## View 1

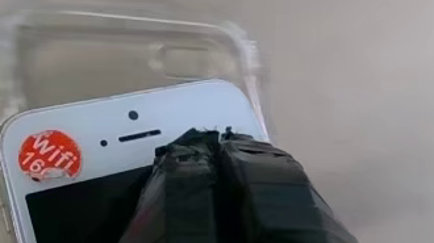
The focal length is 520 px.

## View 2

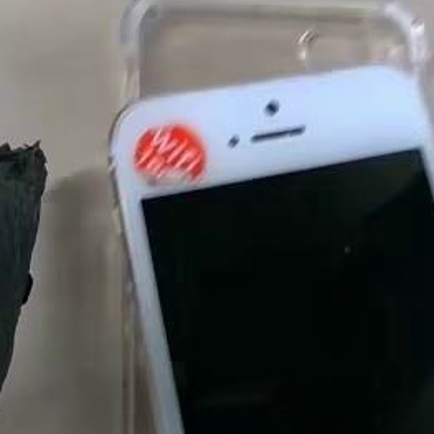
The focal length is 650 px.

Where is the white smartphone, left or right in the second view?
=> right
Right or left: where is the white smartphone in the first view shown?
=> left
